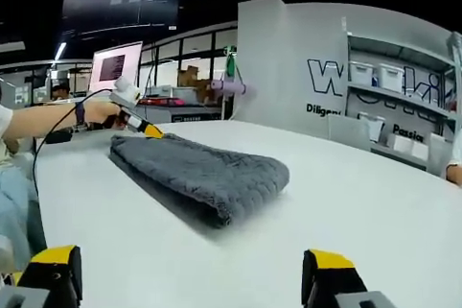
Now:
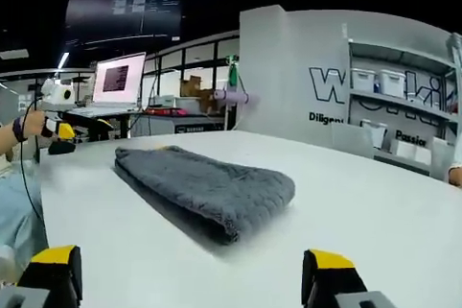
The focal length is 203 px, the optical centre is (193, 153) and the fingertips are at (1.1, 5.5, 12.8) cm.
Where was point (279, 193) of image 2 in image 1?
[273, 179]
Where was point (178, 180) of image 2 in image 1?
[173, 166]
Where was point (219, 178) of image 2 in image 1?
[213, 165]
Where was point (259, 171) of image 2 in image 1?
[253, 157]
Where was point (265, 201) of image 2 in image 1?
[258, 186]
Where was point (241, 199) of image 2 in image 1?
[234, 183]
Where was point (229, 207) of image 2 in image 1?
[222, 191]
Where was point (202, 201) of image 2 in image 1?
[195, 185]
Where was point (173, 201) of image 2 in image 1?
[167, 185]
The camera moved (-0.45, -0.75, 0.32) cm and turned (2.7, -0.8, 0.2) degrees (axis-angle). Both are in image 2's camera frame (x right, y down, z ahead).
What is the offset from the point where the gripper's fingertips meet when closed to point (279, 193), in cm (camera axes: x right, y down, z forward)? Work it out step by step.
In image 1: (273, 179)
Lens distortion: small
Without the rotation = (273, 179) rotated by (-2.7, 0.8, -0.2) degrees = (277, 189)
Disparity in y = 189 − 193 = -4 px, too small to triangulate
Estimated depth ≈ 25.7 cm
Right of the camera ≈ 11.9 cm
Down from the camera ≈ 5.5 cm
From the fingertips = (right, down, depth) − fingertips = (11.9, 5.5, 25.7) − (1.1, 5.5, 12.8) = (10.8, 0.0, 12.9) cm
If I closed now, would that point be between the fingertips? no
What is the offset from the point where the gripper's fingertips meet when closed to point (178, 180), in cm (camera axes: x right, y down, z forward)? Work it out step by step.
In image 1: (173, 166)
Lens distortion: small
Without the rotation = (173, 166) rotated by (-2.7, 0.8, -0.2) degrees = (176, 176)
Disparity in y = 176 − 180 = -4 px, too small to triangulate
Estimated depth ≈ 31.2 cm
Right of the camera ≈ -2.2 cm
Down from the camera ≈ 4.3 cm
From the fingertips = (right, down, depth) − fingertips = (-2.2, 4.3, 31.2) − (1.1, 5.5, 12.8) = (-3.3, -1.2, 18.4) cm
If I closed now, would that point be between the fingertips? no
